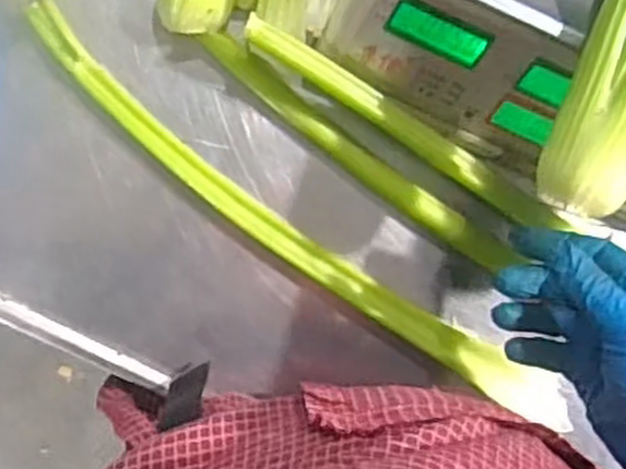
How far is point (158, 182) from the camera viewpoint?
0.541 m

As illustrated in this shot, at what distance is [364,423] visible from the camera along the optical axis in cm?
40.3

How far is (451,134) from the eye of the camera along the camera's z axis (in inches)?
21.39

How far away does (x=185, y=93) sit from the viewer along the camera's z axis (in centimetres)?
53.6

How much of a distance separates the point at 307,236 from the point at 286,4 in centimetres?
14.5

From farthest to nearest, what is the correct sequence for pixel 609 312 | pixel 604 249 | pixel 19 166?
1. pixel 19 166
2. pixel 604 249
3. pixel 609 312

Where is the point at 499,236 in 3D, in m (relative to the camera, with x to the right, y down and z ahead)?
(0.119, 0.001, 0.552)

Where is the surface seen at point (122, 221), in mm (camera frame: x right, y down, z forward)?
(-120, -8, 541)

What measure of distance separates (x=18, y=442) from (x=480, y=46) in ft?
3.624

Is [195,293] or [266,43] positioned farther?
[195,293]

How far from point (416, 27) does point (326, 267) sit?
160 mm

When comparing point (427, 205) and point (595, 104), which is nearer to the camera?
point (595, 104)

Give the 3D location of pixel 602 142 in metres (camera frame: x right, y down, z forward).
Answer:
(0.141, -0.045, 0.422)

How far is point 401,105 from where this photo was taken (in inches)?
21.08

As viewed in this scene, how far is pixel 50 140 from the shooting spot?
52.6 cm

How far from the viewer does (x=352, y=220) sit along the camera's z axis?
55.9 centimetres

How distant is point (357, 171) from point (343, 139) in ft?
0.076

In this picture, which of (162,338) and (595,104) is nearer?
(595,104)

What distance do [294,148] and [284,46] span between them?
75 millimetres

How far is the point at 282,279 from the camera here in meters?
0.557

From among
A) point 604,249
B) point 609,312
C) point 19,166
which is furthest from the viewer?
point 19,166

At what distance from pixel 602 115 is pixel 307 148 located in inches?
7.47

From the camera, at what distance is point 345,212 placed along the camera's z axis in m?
0.557
